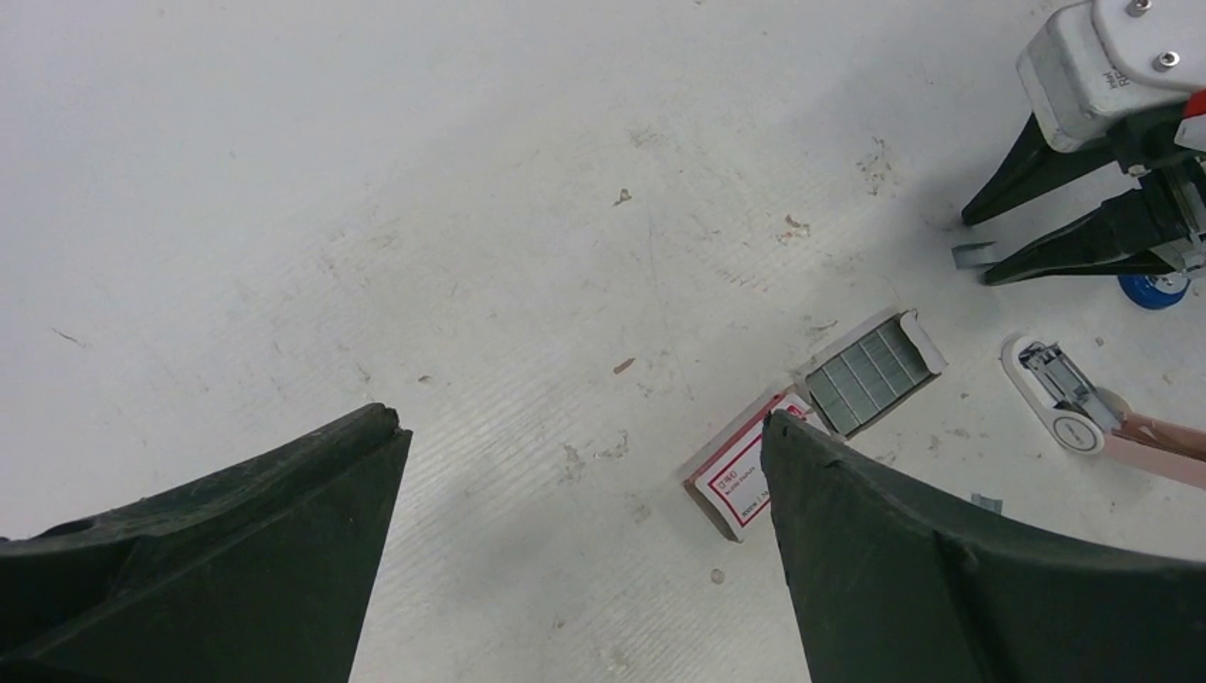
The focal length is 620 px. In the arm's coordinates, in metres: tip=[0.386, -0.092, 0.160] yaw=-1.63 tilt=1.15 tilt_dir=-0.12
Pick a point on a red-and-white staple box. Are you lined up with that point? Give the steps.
Red-and-white staple box: pixel (733, 475)
Going straight down, the gripper lands at: (551, 465)
Error right in the picture ≈ 0.082 m
Error up in the picture ≈ -0.005 m
Picture right, in the arm's axes = (cos(yaw), sin(yaw)) = (cos(-1.63), sin(-1.63)) = (-0.059, -0.998)
Picture up, in the arm's axes = (-sin(yaw), cos(yaw)) = (0.998, -0.059)
Move = error right × picture right + error up × picture up = 0.082 × (-0.059, -0.998) + (-0.005) × (0.998, -0.059) = (-0.010, -0.082) m
Target = tip + move = (0.386, -0.092) + (-0.010, -0.082) = (0.376, -0.174) m
Length of the move = √((-0.010)² + (-0.082)²) = 0.083 m
Lined up (within 0.02 m)? 0.083 ≥ 0.02, so no
